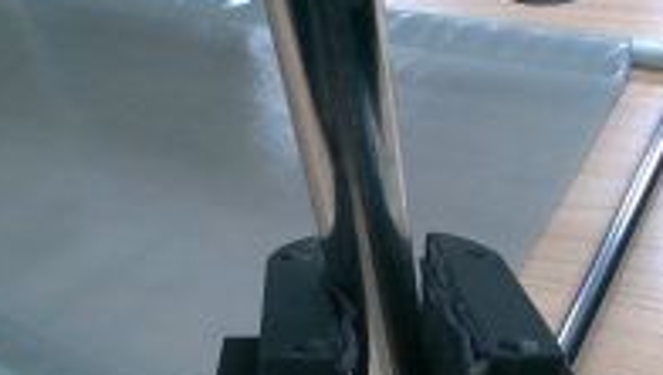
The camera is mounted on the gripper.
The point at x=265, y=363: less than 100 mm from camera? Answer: yes
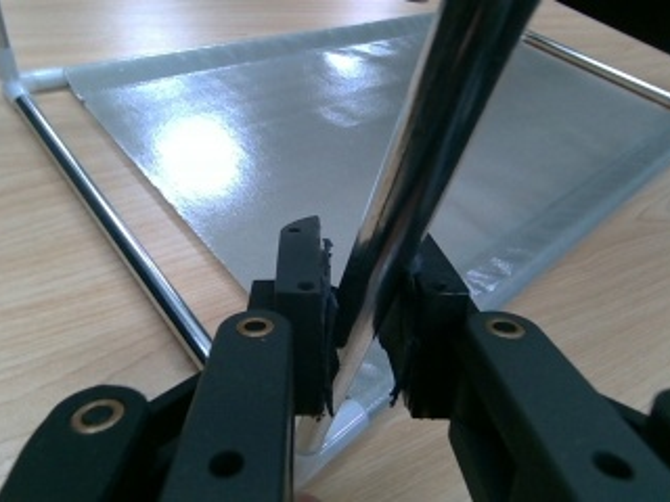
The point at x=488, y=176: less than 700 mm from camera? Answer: yes
